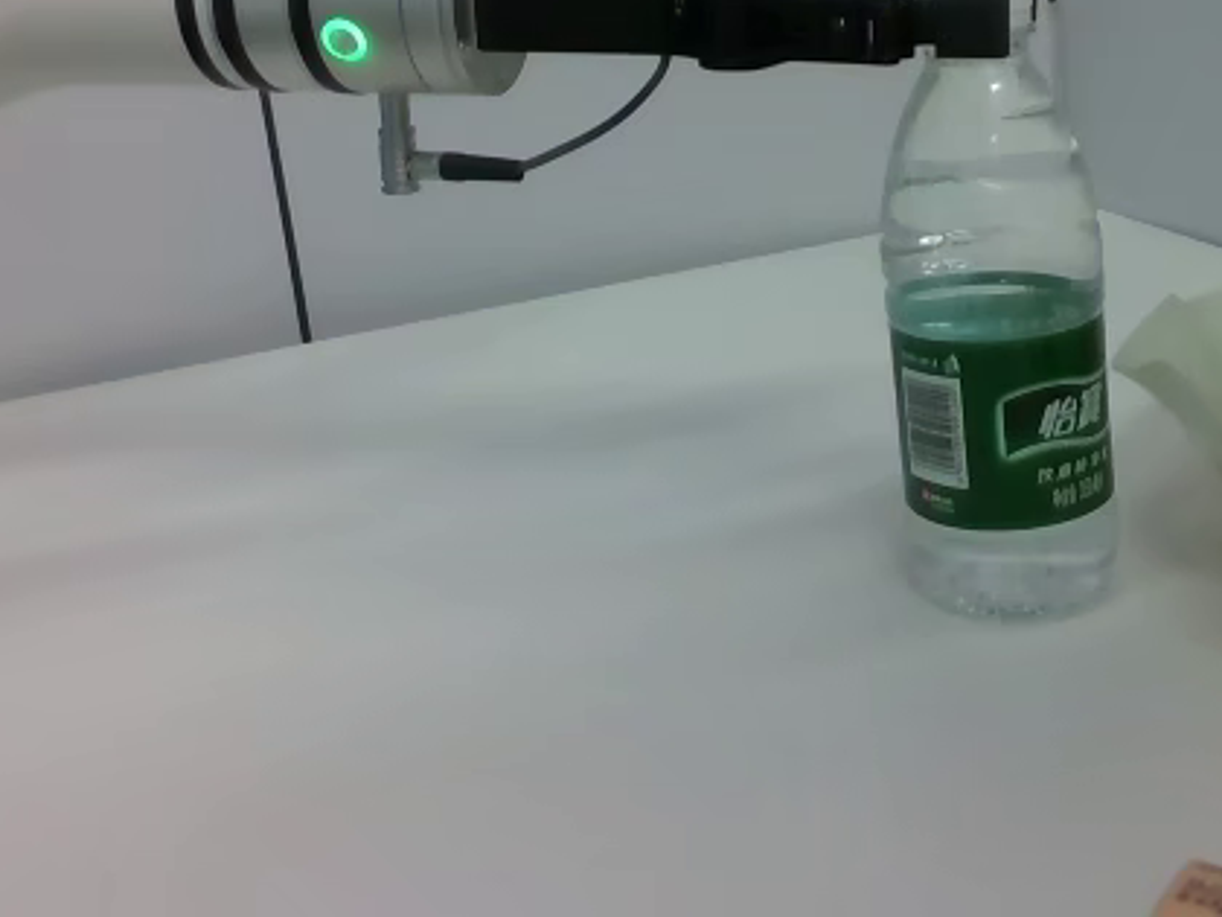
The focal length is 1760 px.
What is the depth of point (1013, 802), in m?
0.400
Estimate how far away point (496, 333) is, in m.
0.811
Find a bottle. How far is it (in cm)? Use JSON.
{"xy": [993, 216], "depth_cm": 46.2}
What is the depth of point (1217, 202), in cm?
85.0
